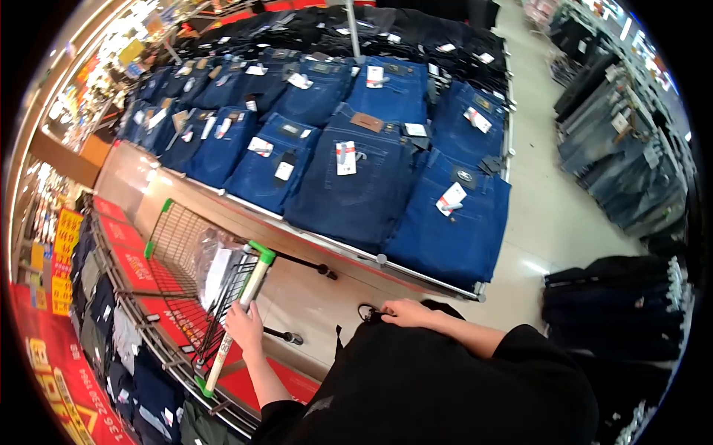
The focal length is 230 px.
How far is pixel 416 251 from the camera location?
1.862 feet

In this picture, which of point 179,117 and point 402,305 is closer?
point 402,305

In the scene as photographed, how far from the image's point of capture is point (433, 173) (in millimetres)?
567

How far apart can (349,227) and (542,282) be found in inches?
57.22

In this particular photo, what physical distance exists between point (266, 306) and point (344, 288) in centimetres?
51.1

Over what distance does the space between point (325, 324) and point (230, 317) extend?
0.868 metres

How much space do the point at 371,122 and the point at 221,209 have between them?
1.365 m

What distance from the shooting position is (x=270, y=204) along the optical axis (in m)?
0.679

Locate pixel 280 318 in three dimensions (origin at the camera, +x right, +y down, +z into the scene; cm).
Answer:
(-46.6, 54.2, 129.4)

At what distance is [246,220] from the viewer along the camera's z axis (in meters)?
1.575

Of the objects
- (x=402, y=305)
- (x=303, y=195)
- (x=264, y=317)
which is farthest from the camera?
(x=264, y=317)

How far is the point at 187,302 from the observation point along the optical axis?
79.0 cm

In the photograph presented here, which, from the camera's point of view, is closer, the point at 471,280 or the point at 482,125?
the point at 471,280

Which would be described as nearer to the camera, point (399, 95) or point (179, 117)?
point (399, 95)

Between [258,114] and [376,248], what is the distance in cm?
67.3

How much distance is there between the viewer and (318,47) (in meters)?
0.833

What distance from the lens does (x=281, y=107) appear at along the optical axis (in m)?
0.726

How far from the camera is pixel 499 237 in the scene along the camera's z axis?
0.534 metres

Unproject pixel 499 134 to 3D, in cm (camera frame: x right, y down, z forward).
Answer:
(51.3, -34.4, 64.0)

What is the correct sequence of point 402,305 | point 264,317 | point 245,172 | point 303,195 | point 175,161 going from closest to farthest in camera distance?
point 402,305, point 303,195, point 245,172, point 175,161, point 264,317

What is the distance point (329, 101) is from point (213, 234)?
31.94 inches

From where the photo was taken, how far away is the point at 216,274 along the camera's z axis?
2.839 feet

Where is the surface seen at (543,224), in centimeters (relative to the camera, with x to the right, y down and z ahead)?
(146.4, -5.0, 133.3)
